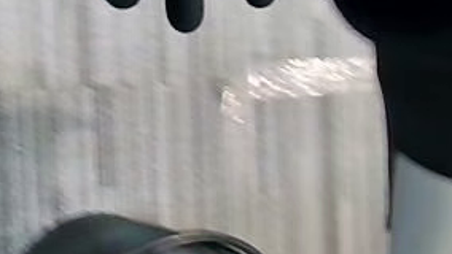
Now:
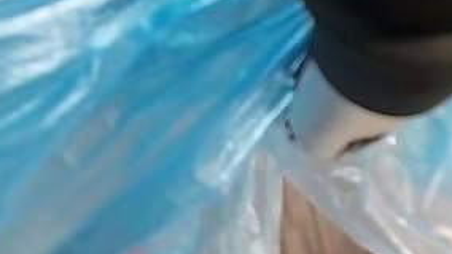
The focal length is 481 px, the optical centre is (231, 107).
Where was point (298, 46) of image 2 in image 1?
out of view
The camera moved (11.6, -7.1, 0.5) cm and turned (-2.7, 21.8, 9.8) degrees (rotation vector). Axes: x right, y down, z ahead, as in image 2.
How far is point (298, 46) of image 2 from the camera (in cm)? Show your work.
Same point in image 1: out of view, so can't triangulate
Depth: about 11.1 cm
